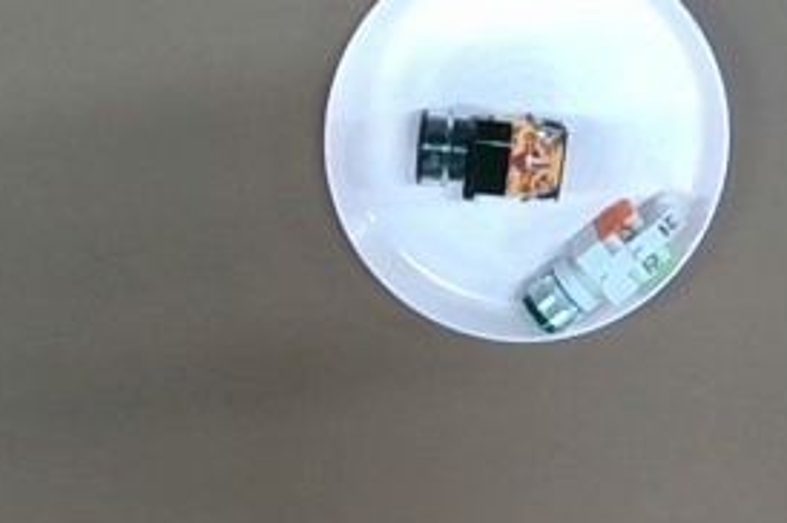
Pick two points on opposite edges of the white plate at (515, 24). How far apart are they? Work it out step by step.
True span: about 18.5 cm
Opposite edges: (326, 137), (728, 137)
Span in the image = 728 - 326 = 402 px
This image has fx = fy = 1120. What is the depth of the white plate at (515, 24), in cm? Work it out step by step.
Depth = focal length * true span / span in the image = 1120 * 18.5 / 402 = 51.5 cm
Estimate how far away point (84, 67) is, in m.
0.51
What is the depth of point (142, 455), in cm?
59.2
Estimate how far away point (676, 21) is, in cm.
49.1
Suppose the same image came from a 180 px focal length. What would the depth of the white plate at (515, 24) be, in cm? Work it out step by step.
Depth = focal length * true span / span in the image = 180 * 18.5 / 402 = 8.3 cm
